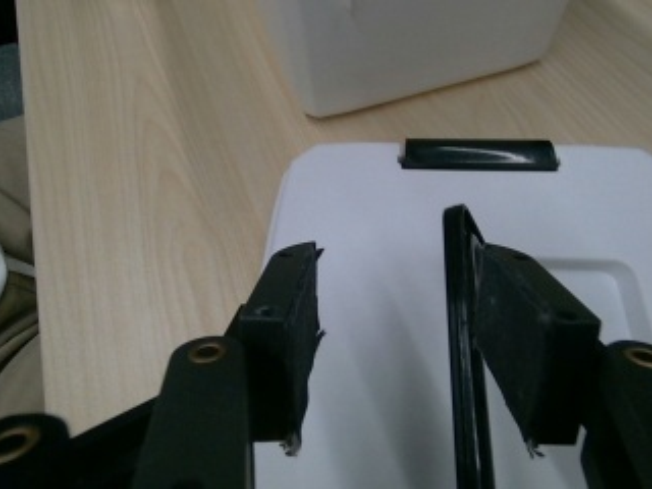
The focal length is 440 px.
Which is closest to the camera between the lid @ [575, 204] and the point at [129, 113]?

The lid @ [575, 204] is closest.

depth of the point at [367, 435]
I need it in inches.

6.6 in, roughly.

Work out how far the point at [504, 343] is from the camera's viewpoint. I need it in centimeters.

Around 8.3 cm.

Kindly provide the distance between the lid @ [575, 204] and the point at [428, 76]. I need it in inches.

4.3 in or so.

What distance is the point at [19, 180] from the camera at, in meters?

Close to 0.364 m.

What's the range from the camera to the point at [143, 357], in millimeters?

Looks like 193 mm.

